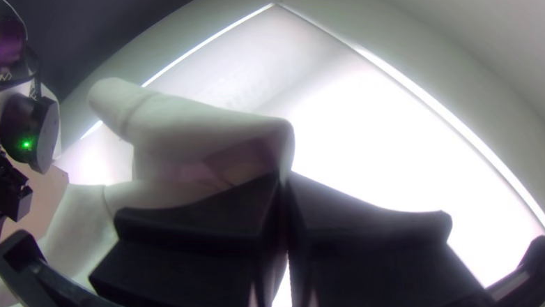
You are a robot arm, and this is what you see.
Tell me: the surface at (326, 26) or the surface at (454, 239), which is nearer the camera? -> the surface at (454, 239)
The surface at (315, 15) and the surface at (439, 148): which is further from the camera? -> the surface at (315, 15)
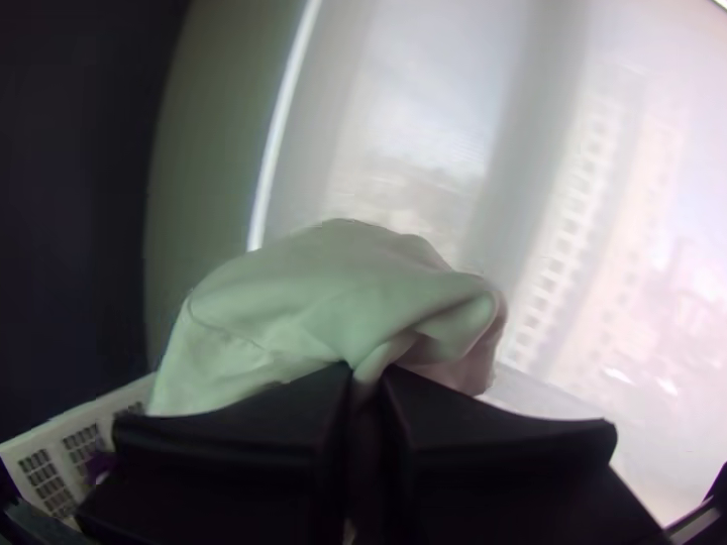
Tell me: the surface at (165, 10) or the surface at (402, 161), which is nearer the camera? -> the surface at (402, 161)
